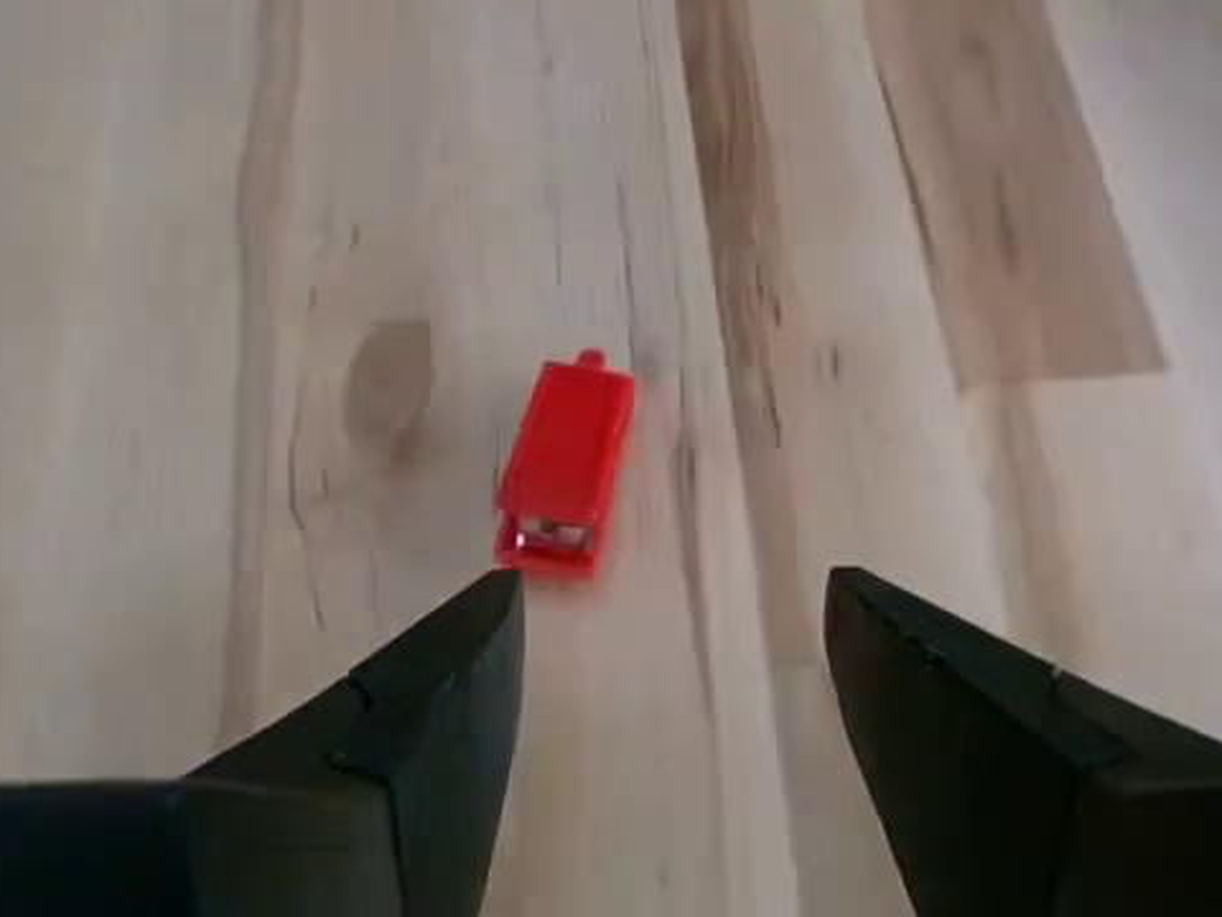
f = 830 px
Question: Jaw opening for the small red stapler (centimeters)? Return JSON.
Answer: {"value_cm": 1.7}

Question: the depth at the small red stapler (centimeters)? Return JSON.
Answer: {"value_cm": 13.0}

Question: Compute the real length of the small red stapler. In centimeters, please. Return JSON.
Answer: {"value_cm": 4.1}

